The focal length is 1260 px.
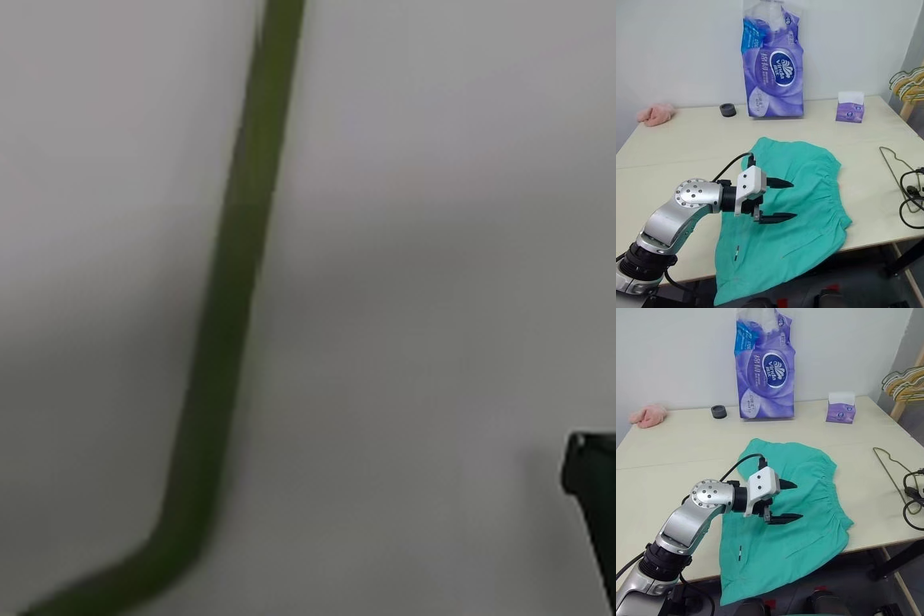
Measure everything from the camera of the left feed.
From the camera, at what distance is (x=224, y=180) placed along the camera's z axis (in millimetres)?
119

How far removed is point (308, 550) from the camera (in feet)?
0.36

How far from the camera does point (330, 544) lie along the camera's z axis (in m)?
0.11

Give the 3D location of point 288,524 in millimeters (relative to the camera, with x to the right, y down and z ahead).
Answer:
(-2, 19, 110)

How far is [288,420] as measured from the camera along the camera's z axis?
0.11 meters

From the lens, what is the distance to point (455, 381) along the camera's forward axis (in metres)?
0.12

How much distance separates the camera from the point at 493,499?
0.12 metres

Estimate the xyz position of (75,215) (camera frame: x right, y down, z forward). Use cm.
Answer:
(-2.1, -0.8, 11.3)

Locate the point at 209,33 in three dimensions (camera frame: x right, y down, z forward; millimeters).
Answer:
(-10, -27, 124)

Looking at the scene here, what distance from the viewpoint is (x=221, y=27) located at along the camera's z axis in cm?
12.4

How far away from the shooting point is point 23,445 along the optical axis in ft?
0.34

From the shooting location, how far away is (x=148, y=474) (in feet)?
0.35
